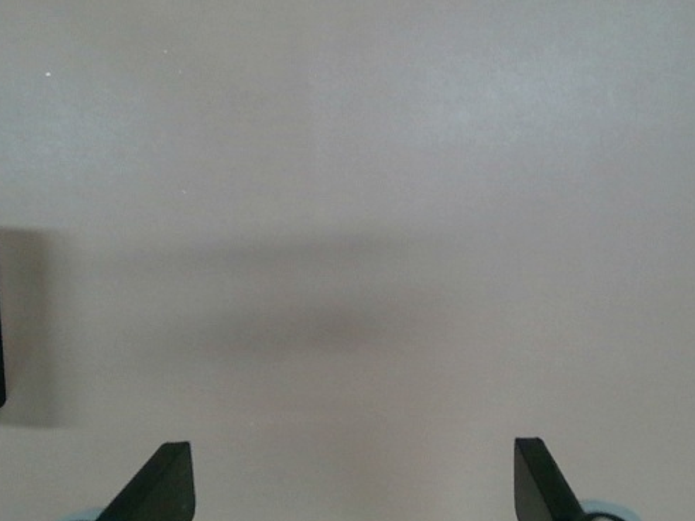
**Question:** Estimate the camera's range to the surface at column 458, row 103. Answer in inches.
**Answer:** 22.7 inches

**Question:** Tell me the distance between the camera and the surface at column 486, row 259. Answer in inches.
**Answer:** 23.9 inches

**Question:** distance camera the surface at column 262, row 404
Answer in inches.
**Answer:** 26.7 inches

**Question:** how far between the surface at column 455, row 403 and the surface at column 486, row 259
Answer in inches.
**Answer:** 7.0 inches

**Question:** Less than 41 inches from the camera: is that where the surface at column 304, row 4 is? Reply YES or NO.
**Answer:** YES

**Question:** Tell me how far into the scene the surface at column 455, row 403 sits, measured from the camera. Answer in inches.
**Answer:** 25.4 inches

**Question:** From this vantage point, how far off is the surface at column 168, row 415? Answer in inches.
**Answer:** 27.5 inches

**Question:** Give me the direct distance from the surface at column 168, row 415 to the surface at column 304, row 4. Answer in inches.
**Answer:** 20.1 inches

